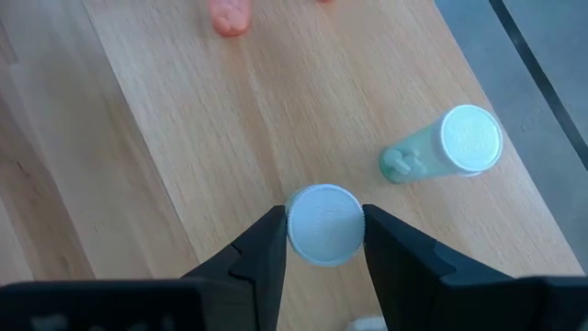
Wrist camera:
To point right at the white cap @ (325, 211), I need to shift 2 millimetres to the left and 8 millimetres up.
